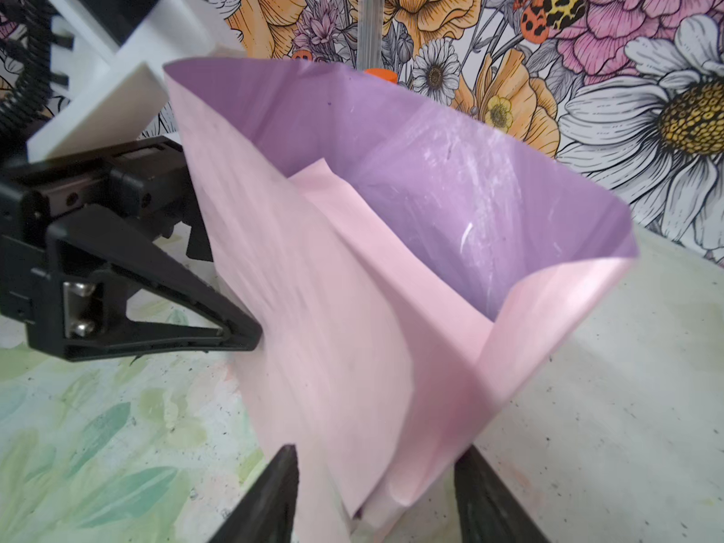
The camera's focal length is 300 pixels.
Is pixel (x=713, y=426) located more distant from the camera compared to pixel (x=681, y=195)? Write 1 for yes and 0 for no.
0
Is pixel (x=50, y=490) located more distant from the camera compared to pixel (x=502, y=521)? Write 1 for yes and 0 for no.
1
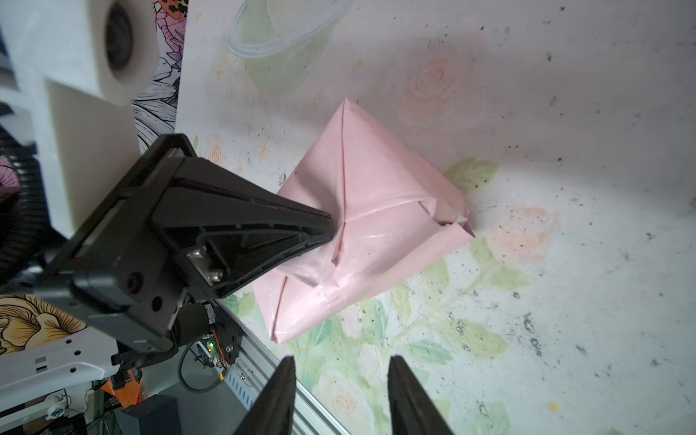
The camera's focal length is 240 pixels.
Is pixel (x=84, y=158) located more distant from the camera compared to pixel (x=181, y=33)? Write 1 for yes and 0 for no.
0
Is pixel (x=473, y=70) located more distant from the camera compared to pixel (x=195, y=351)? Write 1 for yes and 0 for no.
0
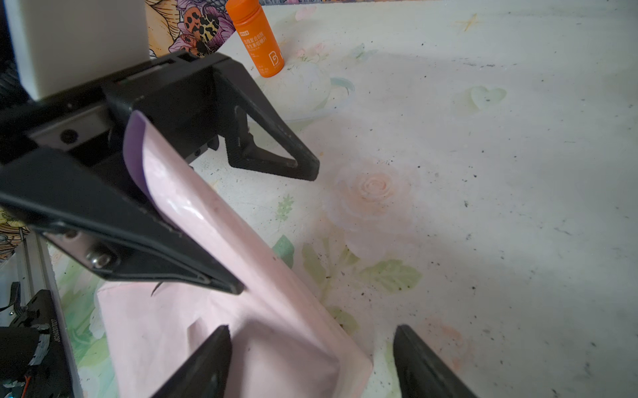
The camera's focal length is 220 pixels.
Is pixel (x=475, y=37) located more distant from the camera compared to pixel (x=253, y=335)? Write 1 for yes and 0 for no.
1
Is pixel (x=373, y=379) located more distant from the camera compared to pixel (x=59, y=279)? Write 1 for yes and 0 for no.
0
